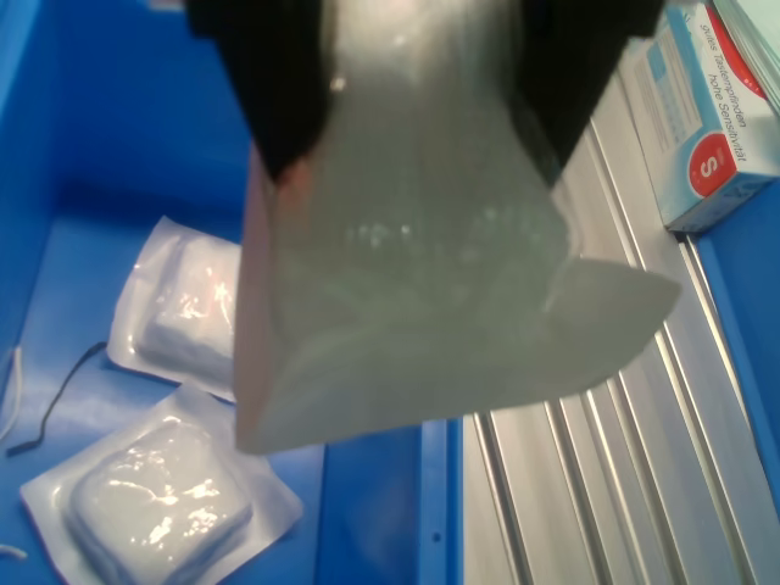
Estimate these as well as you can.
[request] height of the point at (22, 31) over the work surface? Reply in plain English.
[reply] The point at (22, 31) is 4.7 inches above the work surface.
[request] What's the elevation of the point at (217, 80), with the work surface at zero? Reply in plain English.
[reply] Relative to the work surface, the height of the point at (217, 80) is 3.6 inches.
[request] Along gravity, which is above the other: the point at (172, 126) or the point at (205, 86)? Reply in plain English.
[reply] Of the point at (172, 126) and the point at (205, 86), the point at (205, 86) is higher.
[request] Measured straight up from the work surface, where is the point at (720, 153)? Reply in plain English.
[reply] The point at (720, 153) is 2.1 inches above the work surface.
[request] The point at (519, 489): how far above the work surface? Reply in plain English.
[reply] Relative to the work surface, the height of the point at (519, 489) is 0.0 inches.
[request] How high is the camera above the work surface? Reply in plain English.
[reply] The lens's height over the work surface is 12.4 inches.
